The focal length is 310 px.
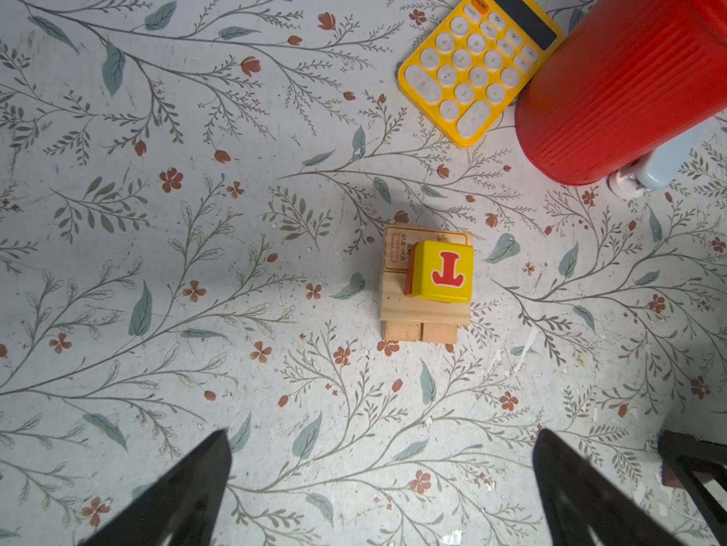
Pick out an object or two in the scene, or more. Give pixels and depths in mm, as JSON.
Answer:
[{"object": "yellow cube", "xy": [443, 269], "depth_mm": 165}, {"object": "yellow calculator", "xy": [473, 66], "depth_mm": 256}, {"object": "flowered counter", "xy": [133, 237], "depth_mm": 229}, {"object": "red pencil cup", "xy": [629, 89], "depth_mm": 174}, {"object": "wood block tower", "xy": [426, 293], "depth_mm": 163}]

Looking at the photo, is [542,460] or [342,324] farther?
[342,324]

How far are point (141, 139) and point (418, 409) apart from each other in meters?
0.280

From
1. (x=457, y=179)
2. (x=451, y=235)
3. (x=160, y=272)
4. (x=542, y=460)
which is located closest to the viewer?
(x=542, y=460)

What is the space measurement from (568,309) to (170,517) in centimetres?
28.2

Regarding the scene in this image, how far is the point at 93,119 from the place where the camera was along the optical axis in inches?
9.32

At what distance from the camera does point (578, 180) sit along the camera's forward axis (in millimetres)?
254

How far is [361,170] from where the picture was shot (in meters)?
0.250

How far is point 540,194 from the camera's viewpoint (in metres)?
0.261

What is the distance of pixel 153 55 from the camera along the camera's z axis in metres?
0.246

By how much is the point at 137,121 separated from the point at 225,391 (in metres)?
0.198

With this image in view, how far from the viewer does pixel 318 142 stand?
0.249 meters

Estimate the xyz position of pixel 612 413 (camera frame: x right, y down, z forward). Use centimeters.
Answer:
(20.7, 10.9, 24.2)

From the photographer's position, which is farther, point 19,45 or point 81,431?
point 19,45

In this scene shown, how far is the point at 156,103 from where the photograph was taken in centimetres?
24.2

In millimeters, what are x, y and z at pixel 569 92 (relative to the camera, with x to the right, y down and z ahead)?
(145, -119, 207)

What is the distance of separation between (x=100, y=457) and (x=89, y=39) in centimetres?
28.1

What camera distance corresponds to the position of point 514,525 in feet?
0.740
